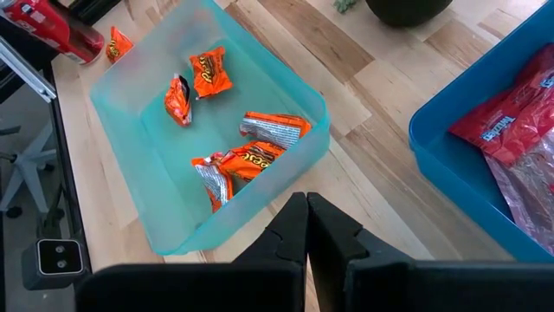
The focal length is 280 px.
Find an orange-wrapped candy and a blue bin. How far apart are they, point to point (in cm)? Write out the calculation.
Orange-wrapped candy: at (212, 81), depth: about 34.0 cm
Blue bin: at (459, 154), depth: about 23.4 cm
Gap across the image: about 24.9 cm
Depth gap = 34.0 - 23.4 = 10.6 cm
Total distance = sqrt(gap across the image^2 + depth gap^2) = sqrt(24.9^2 + 10.6^2) = 27.1 cm
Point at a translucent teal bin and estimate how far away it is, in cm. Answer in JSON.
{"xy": [157, 146], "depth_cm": 36.0}
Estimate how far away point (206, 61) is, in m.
0.35
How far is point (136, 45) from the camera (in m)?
0.34
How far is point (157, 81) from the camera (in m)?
0.38
